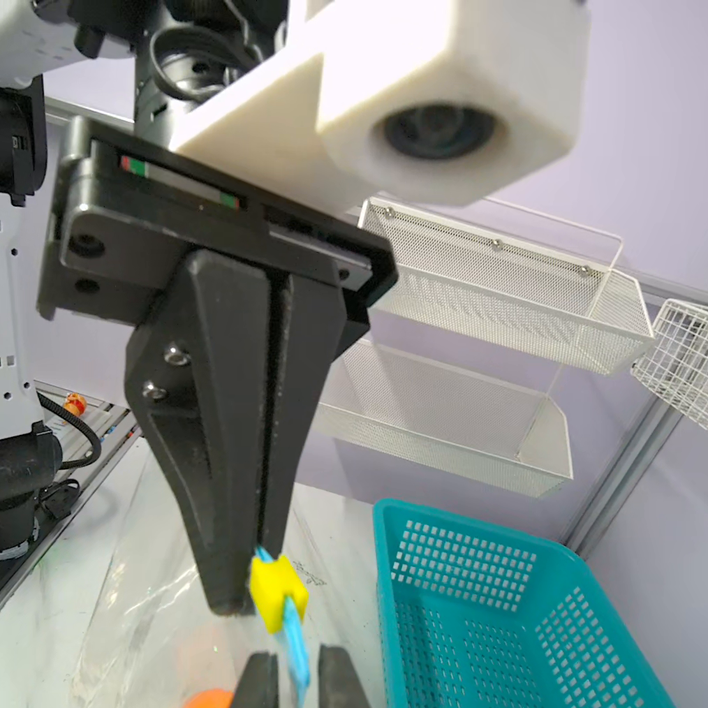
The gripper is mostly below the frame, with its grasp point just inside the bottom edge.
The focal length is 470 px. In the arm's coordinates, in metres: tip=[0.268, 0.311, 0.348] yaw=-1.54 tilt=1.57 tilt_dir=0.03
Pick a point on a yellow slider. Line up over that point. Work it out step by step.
Yellow slider: at (278, 584)
Spot straight below the gripper: (288, 672)
Gap right in the image ~ -0.005 m
Gap up in the image ~ 0.012 m
Image right, in the arm's axes = (cos(yaw), sin(yaw)) = (cos(-1.54), sin(-1.54)) = (0.031, -1.000)
Image up, in the arm's axes = (-sin(yaw), cos(yaw)) = (1.000, 0.031)
Move = gap right * image right + gap up * image up = -0.005 * (0.031, -1.000) + 0.012 * (1.000, 0.031) = (0.012, 0.005) m
New position = tip + move = (0.268, 0.311) + (0.012, 0.005) = (0.280, 0.316) m
Distance to move = sqrt(0.012**2 + 0.005**2) = 0.013 m
Lined up before the move (within 0.02 m)? 0.013 < 0.02, so yes
